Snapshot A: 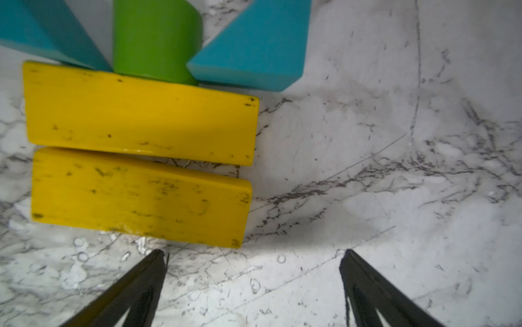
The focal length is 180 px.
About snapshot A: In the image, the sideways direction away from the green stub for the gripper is right.
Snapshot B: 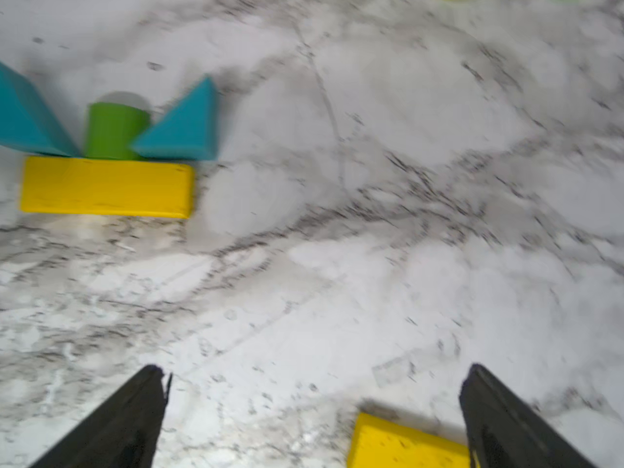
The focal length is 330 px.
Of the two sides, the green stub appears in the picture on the left.
